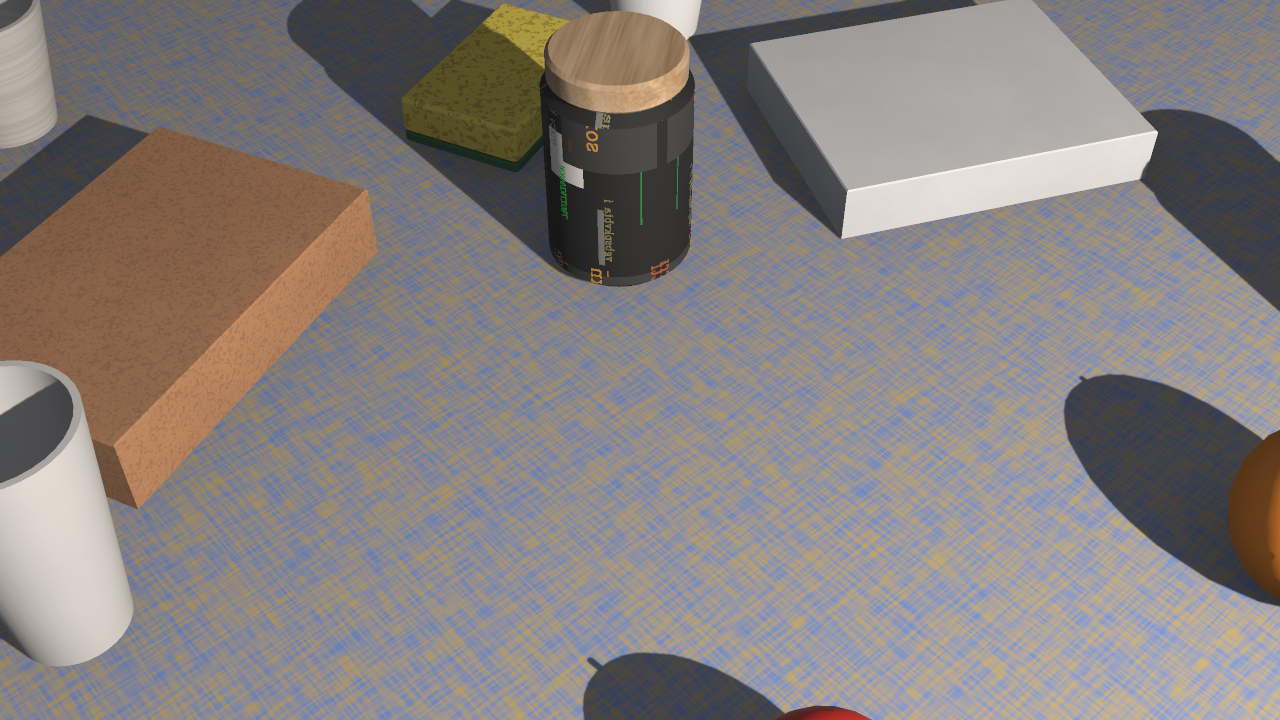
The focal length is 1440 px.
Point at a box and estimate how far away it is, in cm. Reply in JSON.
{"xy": [945, 115], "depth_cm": 77.7}
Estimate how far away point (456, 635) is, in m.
0.58
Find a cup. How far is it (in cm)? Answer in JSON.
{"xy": [55, 524], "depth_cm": 50.9}
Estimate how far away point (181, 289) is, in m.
0.66
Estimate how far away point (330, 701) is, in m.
0.55
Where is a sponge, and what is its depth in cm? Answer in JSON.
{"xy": [486, 92], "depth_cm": 80.0}
